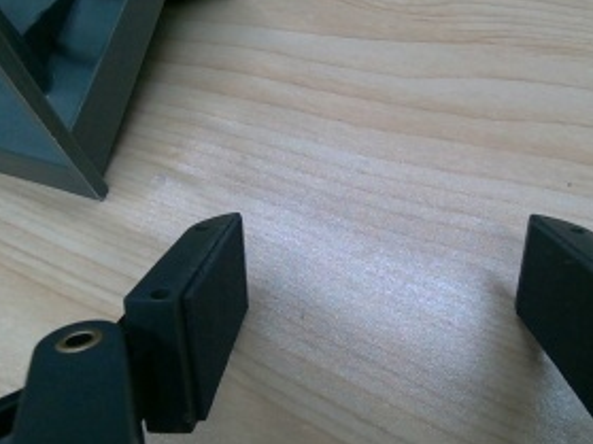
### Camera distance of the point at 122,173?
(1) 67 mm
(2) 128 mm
2

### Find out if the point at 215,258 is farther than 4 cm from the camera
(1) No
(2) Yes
2

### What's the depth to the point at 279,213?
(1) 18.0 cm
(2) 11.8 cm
2

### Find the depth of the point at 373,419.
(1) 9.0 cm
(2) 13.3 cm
1

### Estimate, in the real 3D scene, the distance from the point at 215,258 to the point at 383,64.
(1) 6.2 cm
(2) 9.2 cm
2

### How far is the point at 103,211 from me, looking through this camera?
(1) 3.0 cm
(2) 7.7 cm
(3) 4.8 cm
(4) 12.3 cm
4

